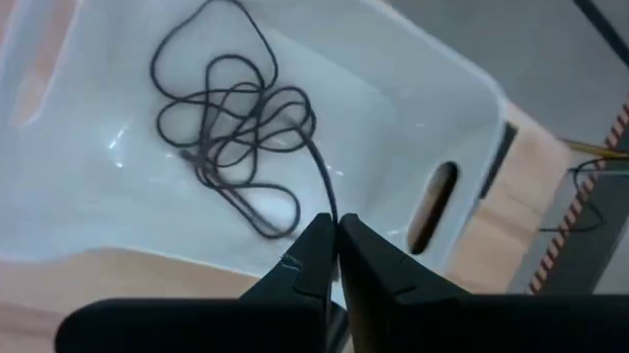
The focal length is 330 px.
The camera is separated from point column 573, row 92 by 1122 millimetres.
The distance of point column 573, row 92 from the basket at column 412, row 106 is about 1241 millimetres.
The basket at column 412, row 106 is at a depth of 219 millimetres.
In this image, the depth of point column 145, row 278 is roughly 198 millimetres.
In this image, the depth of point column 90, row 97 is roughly 171 millimetres.
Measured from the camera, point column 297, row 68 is 204 millimetres away.
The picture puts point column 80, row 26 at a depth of 164 millimetres.
